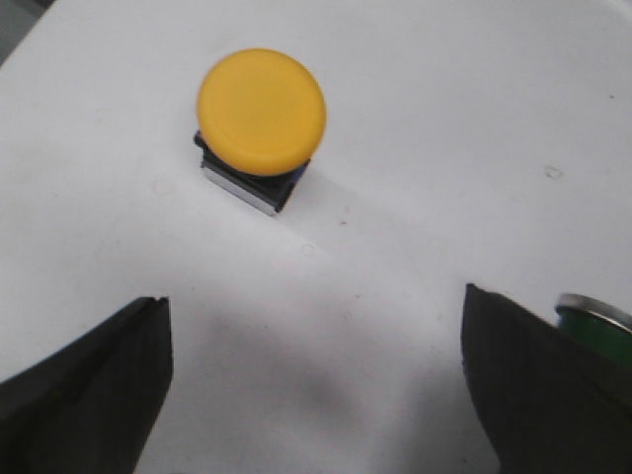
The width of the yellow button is 1.5 in.
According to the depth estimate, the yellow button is 5.6 in from the camera.
